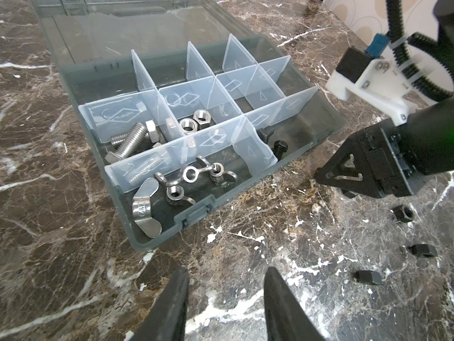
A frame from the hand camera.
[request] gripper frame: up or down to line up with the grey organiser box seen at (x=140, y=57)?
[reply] up
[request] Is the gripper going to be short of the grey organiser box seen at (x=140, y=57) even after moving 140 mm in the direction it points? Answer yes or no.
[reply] yes
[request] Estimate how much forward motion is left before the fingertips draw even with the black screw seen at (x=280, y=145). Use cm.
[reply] 18.5 cm
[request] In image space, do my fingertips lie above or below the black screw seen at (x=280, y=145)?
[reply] below
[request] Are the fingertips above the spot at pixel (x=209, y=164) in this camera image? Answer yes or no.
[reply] no
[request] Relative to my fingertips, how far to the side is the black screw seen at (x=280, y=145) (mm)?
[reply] right 75 mm
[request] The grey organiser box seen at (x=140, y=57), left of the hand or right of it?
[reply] left
